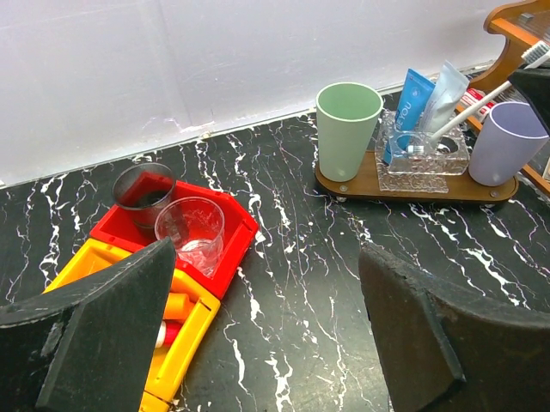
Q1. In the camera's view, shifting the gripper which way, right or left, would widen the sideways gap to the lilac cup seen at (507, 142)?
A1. left

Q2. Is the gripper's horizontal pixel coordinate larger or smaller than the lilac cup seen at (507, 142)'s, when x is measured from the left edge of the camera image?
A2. smaller

